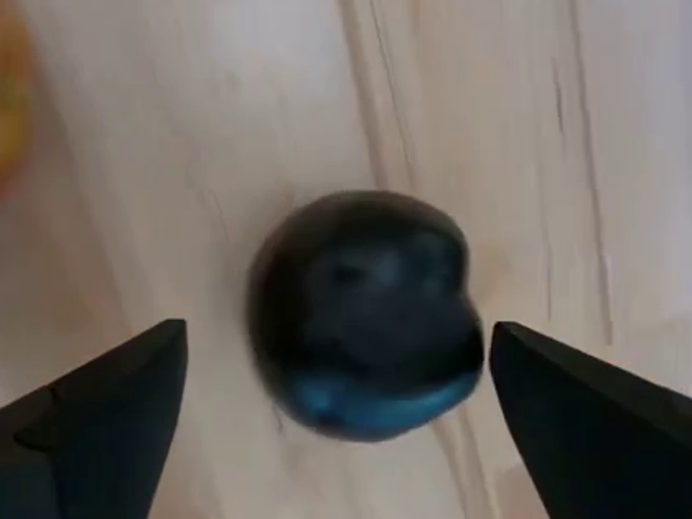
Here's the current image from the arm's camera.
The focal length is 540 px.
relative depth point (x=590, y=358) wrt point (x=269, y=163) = -4.7cm.
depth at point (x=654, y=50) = 17.1cm.
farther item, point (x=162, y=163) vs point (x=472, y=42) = Point (x=472, y=42).
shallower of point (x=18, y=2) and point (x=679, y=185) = Point (x=18, y=2).
